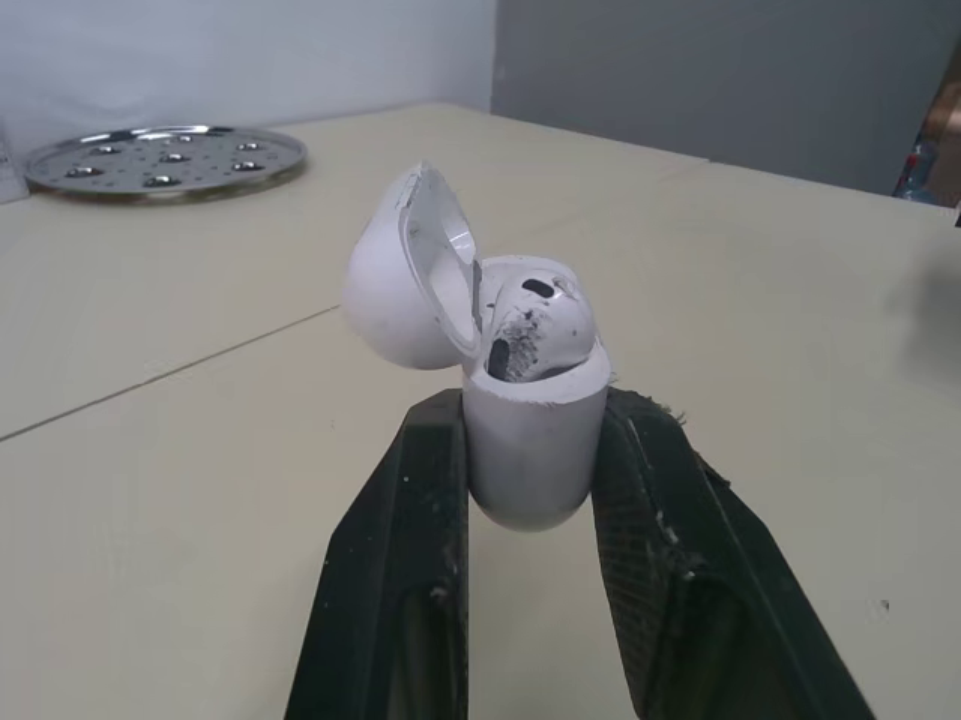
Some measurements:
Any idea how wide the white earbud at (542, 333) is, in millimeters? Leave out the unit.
14
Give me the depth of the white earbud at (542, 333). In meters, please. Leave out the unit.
0.074
